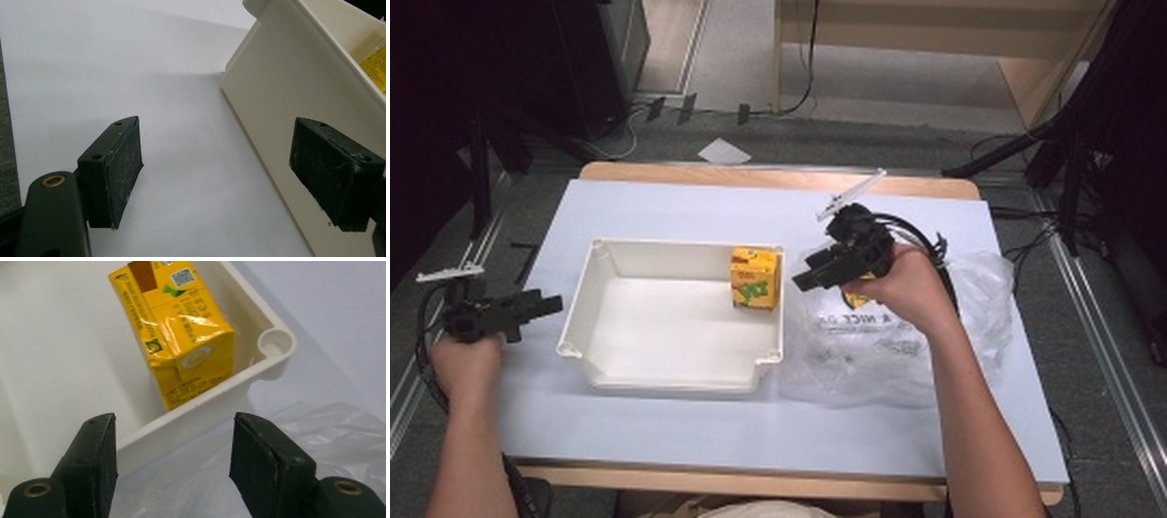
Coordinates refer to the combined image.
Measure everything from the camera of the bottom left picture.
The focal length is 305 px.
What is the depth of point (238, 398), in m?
0.190
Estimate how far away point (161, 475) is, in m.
0.224
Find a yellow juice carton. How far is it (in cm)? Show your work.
Pixel: (175, 327)
Endpoints: (138, 341), (217, 306)
Apparent size = √((217 - 138)² + (341 - 306)²) = 86 px
Physical size ≈ 3.9 cm
Distance from the camera = focal length · physical size / apparent size = 305 · 3.9 / 86 = 13.8 cm
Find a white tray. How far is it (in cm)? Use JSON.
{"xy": [30, 351], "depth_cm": 28.6}
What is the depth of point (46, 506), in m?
0.066
